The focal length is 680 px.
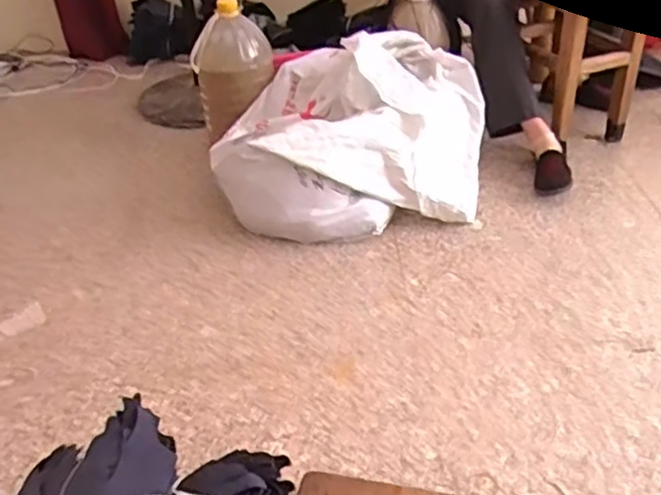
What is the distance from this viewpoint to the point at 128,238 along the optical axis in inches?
60.12

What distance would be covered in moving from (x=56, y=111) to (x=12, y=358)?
897mm

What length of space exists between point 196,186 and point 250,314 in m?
0.527

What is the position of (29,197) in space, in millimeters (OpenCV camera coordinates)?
(-704, -116, 1597)

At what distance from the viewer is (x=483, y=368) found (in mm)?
1174

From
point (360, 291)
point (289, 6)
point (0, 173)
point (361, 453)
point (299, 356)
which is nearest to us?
point (361, 453)

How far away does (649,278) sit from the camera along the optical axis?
4.389 ft

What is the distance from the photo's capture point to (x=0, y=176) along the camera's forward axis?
1.633m

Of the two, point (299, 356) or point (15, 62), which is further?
point (15, 62)

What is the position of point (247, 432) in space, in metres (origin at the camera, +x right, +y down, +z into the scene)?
(-0.132, 0.293, 1.080)

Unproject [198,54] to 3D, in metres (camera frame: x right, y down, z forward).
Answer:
(-0.312, -0.456, 1.608)

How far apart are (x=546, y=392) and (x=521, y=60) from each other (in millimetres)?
913

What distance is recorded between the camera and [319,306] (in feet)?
4.320

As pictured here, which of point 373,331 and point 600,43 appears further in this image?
point 600,43

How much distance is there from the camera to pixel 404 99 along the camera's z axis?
1.437 meters

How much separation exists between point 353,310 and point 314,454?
0.335 metres

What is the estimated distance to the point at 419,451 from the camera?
40.97 inches

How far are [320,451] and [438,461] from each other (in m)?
0.178

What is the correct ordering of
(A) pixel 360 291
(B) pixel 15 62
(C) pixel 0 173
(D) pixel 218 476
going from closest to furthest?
(D) pixel 218 476 → (A) pixel 360 291 → (C) pixel 0 173 → (B) pixel 15 62

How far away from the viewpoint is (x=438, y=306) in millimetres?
1309

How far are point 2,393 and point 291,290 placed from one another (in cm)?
54.5

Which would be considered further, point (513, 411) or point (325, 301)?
point (325, 301)

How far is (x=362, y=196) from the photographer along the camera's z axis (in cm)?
144.8
